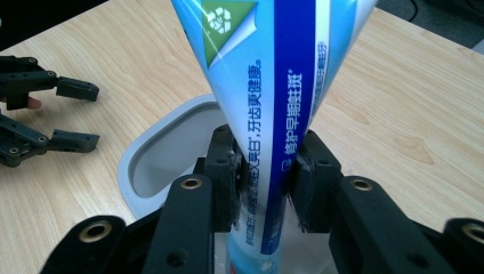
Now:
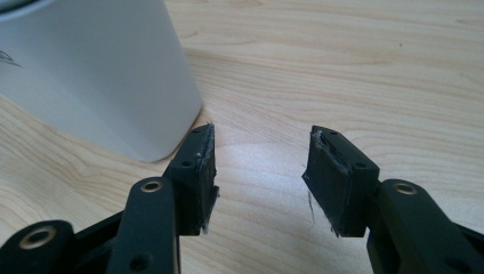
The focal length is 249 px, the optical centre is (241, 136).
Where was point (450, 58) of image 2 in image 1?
out of view
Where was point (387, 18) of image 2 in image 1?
out of view
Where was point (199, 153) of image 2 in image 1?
on the gripper
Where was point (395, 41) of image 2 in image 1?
out of view
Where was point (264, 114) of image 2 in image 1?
out of view
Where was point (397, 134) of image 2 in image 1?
out of view
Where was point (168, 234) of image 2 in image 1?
on the gripper
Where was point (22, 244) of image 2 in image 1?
on the gripper
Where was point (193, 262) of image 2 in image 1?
out of view
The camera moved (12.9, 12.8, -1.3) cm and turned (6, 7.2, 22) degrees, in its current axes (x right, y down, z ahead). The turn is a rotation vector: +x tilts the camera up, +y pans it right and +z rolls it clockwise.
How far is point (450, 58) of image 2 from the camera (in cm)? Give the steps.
Match in image 1: out of view, so can't triangulate
Depth by eye ≈ 17.9 cm
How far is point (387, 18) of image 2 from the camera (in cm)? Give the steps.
Match in image 1: out of view, so can't triangulate
Depth by eye ≈ 21.5 cm
